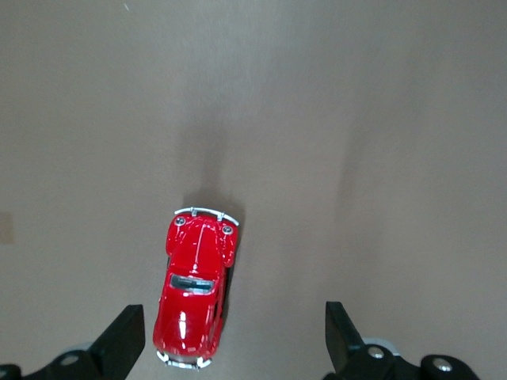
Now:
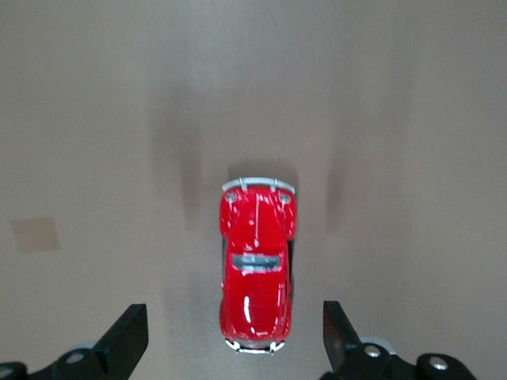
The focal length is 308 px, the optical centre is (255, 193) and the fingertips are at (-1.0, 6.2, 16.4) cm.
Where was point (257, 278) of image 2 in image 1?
[190, 298]
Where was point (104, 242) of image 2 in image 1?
[57, 243]
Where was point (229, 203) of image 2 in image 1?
[177, 226]
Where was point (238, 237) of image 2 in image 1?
[180, 258]
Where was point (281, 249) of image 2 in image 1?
[216, 274]
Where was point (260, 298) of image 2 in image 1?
[191, 316]
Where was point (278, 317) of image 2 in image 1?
[204, 335]
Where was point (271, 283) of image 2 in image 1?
[202, 303]
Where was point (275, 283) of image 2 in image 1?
[205, 303]
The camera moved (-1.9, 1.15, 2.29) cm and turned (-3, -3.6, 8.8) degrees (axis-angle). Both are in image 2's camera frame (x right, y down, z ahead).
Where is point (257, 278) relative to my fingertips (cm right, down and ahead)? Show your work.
Same point in image 1: (190, 298)
Lens distortion: small
With the camera's turn undone = (190, 298) rotated by (3, 3.6, -8.8) degrees = (226, 286)
Parallax in x = 226 - 257 = -31 px
Pixels from centre = 226 - 255 = -29 px
Depth = (focal length × move right - pixels from centre × move ahead) / parallax = (308 × (-1.9) - (-29) × 2.29) / (-31) = (-585.2 - (-66.41)) / (-31) = -518.79 / (-31) = 16.7 cm
Right of the camera = (x - centre x) × depth / focal length = (257 - 255) × 16.7 / 308 = 0.1 cm
Down from the camera = (y - centre y) × depth / focal length = (278 - 193) × 16.7 / 308 = 4.6 cm
From the fingertips = (right, down, depth) - fingertips = (0.1, 4.6, 16.7) - (-1.0, 6.2, 16.4) = (1.1, -1.6, 0.3) cm
Between the fingers? maybe
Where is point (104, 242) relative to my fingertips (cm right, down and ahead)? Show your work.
Same point in image 1: (57, 243)
Lens distortion: small
With the camera's turn undone = (57, 243) rotated by (3, 3.6, -8.8) degrees = (93, 252)
Parallax in x = 93 - 104 = -11 px
Pixels from centre = 93 - 255 = -162 px
Depth = (focal length × move right - pixels from centre × move ahead) / parallax = (308 × (-1.9) - (-162) × 2.29) / (-11) = (-585.2 - (-370.98)) / (-11) = -214.22 / (-11) = 19.5 cm
Right of the camera = (x - centre x) × depth / focal length = (104 - 255) × 19.5 / 308 = -9.6 cm
Down from the camera = (y - centre y) × depth / focal length = (242 - 193) × 19.5 / 308 = 3.1 cm
From the fingertips = (right, down, depth) - fingertips = (-9.6, 3.1, 19.5) - (-1.0, 6.2, 16.4) = (-8.6, -3.1, 3.1) cm
Between the fingers? no
